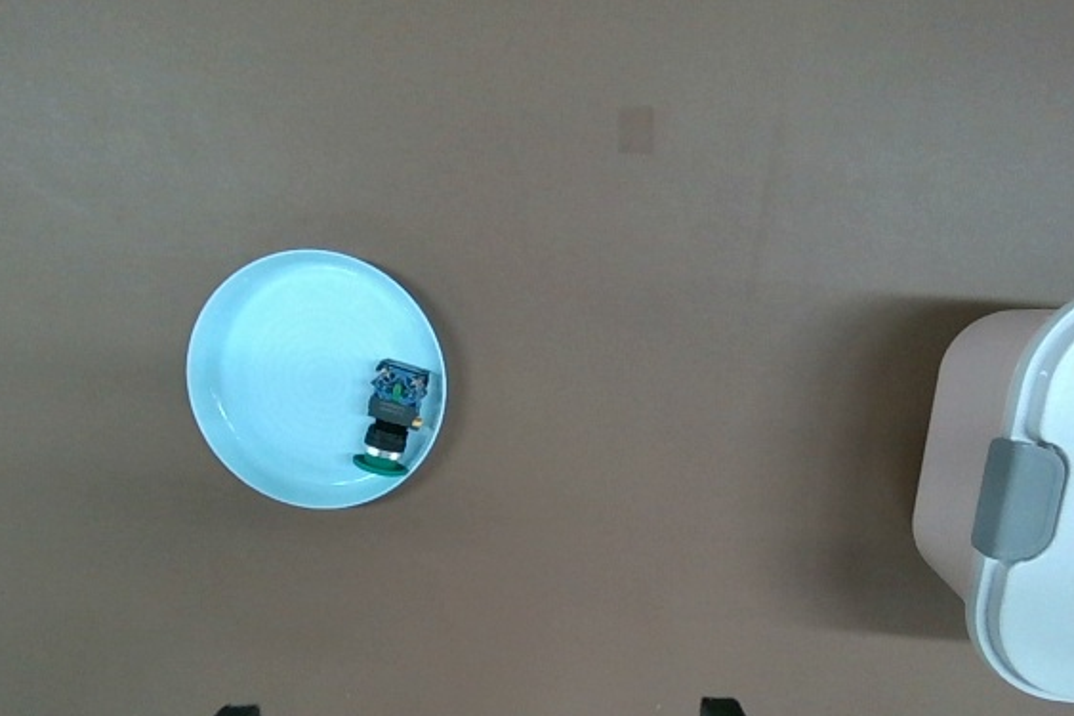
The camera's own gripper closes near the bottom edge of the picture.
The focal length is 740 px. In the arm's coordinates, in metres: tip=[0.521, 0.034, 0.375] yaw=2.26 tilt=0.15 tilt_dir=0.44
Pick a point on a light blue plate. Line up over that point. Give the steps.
Light blue plate: at (289, 386)
Where the gripper would land: (536, 398)
Error right in the image ≈ -0.180 m
Error up in the image ≈ 0.012 m
Image right, in the arm's axes = (cos(yaw), sin(yaw)) = (cos(2.26), sin(2.26)) = (-0.636, 0.772)
Image up, in the arm's axes = (-sin(yaw), cos(yaw)) = (-0.772, -0.636)
Move = error right × image right + error up × image up = -0.180 × (-0.636, 0.772) + 0.012 × (-0.772, -0.636) = (0.105, -0.147) m
Goal = tip + move = (0.521, 0.034) + (0.105, -0.147) = (0.626, -0.113) m
Length of the move = √(0.105² + (-0.147)²) = 0.181 m
Already lined up (within 0.02 m)? 0.181 ≥ 0.02, so no
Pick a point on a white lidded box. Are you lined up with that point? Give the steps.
White lidded box: at (1061, 522)
Where the gripper would land: (536, 398)
Error right in the image ≈ 0.283 m
Error up in the image ≈ -0.043 m
Image right, in the arm's axes = (cos(yaw), sin(yaw)) = (cos(2.26), sin(2.26)) = (-0.636, 0.772)
Image up, in the arm's axes = (-sin(yaw), cos(yaw)) = (-0.772, -0.636)
Move = error right × image right + error up × image up = 0.283 × (-0.636, 0.772) + (-0.043) × (-0.772, -0.636) = (-0.147, 0.246) m
Goal = tip + move = (0.521, 0.034) + (-0.147, 0.246) = (0.374, 0.280) m
Length of the move = √((-0.147)² + 0.246²) = 0.287 m
Lined up (within 0.02 m)? 0.287 ≥ 0.02, so no
